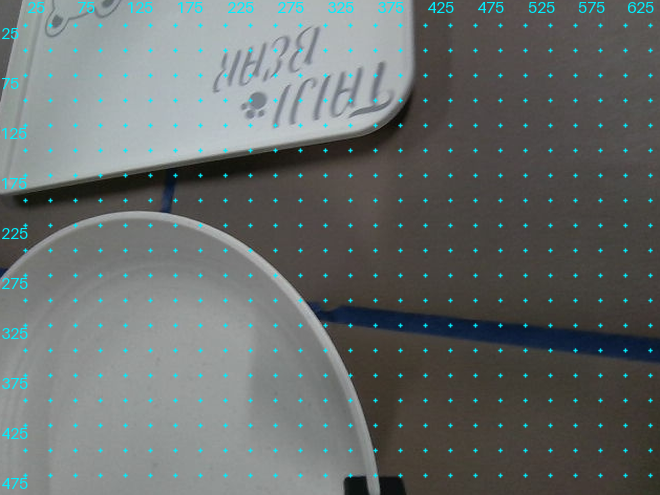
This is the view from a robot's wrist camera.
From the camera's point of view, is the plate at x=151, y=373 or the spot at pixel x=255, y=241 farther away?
spot at pixel x=255, y=241
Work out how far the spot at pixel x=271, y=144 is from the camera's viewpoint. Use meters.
0.289
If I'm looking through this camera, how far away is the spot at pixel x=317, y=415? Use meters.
0.179
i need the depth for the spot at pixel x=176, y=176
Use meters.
0.330
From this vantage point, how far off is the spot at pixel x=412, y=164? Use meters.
0.256
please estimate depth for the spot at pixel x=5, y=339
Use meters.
0.222
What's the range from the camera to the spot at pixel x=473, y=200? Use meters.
0.238
